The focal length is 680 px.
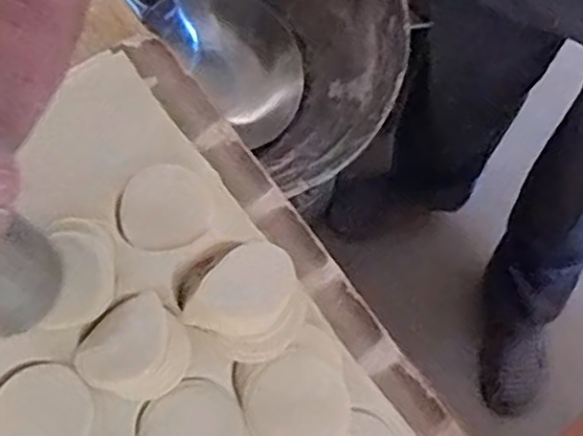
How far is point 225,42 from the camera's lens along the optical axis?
1.013 metres

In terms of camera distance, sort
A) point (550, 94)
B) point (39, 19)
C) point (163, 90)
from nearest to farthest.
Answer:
1. point (39, 19)
2. point (163, 90)
3. point (550, 94)

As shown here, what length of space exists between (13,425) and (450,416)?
0.286 m

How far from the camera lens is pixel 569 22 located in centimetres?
62.7

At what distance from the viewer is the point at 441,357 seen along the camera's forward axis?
126.1 centimetres

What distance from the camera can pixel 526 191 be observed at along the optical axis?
3.349 ft

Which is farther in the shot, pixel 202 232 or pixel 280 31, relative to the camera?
pixel 280 31

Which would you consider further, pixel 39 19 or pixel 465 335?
pixel 465 335

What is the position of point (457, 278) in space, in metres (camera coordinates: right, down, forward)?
(0.310, 0.114, 1.274)

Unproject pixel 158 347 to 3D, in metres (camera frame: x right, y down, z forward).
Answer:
(-0.082, 0.080, 0.419)

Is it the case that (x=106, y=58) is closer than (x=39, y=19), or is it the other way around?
(x=39, y=19)

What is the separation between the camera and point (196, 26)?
999 millimetres

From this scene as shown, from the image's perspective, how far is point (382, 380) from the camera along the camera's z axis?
47.6cm

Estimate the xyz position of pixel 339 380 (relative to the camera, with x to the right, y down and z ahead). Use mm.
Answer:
(30, 103, 430)

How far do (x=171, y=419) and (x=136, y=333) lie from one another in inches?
2.30

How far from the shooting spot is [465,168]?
1210 millimetres

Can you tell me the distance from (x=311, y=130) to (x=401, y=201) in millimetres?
359

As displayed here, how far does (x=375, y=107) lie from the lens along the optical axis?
912 millimetres

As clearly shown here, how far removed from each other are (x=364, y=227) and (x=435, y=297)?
18.8 centimetres

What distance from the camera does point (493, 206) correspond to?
125.0cm

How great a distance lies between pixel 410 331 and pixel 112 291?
91.6 centimetres

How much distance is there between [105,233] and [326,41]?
2.144ft

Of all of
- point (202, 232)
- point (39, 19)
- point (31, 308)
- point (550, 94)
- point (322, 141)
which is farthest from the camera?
point (550, 94)
